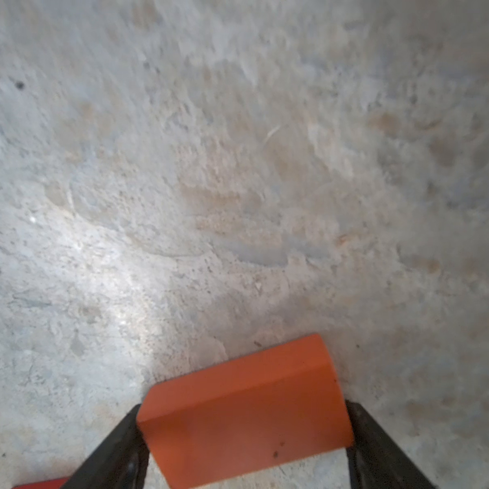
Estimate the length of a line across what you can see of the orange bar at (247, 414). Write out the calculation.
Actual size ≈ 6.0 cm
Edge pixels: (148, 445), (339, 387)
Size in pixels = √((339 − 148)² + (445 − 387)²) = 200 px
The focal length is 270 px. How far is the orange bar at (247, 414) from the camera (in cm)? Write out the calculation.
Distance = focal length × actual size ÷ size in pixels = 270 × 6.0 ÷ 200 = 8.1 cm
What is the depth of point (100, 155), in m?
0.076
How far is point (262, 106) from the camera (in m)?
0.072
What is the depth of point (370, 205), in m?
0.078
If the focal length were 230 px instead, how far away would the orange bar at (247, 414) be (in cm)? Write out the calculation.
Distance = focal length × actual size ÷ size in pixels = 230 × 6.0 ÷ 200 = 6.9 cm
